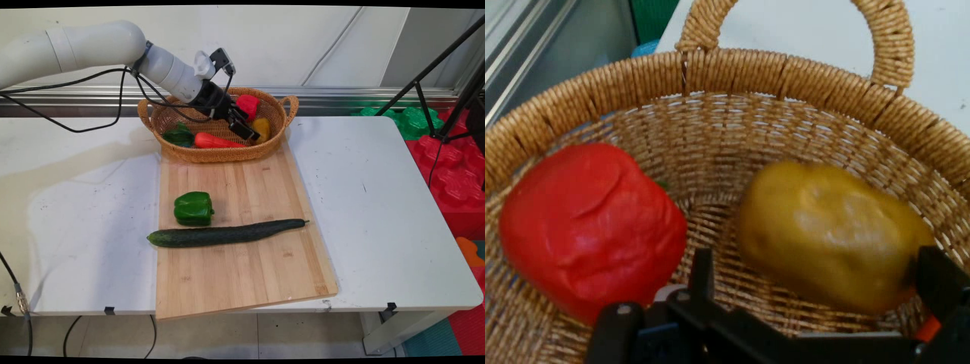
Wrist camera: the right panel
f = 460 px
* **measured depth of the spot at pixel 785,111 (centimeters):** 23.7
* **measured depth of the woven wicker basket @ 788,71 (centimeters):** 21.9
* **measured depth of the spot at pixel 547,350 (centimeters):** 21.8
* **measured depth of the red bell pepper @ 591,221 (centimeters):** 17.6
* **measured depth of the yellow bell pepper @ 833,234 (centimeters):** 19.0
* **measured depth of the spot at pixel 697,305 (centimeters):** 12.3
